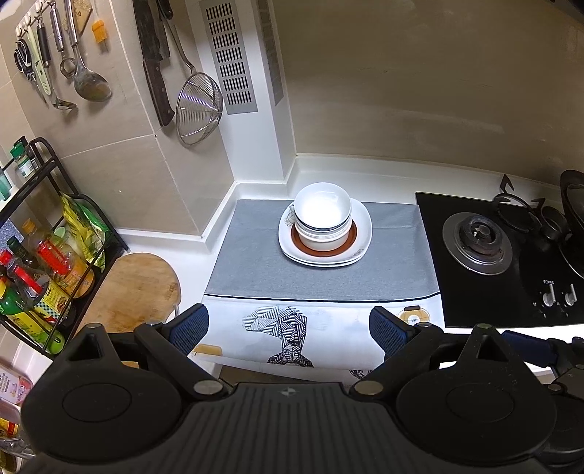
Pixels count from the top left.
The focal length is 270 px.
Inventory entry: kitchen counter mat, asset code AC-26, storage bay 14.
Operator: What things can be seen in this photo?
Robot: There are stacked bowls and plates on a grey mat, a wooden board, a rack of bottles, hanging kitchen utensils, a black hob and the black gripper.
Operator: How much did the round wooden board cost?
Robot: The photo doesn't show what the board cost, so I can't tell.
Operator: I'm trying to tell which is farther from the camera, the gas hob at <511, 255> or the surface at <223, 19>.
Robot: gas hob at <511, 255>
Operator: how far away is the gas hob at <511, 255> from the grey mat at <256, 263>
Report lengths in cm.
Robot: 63.1
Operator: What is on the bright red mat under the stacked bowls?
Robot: The mat is grey, not red; bowls and plates are on it.
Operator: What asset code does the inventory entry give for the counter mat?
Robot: The entry gives the asset code AC-26.
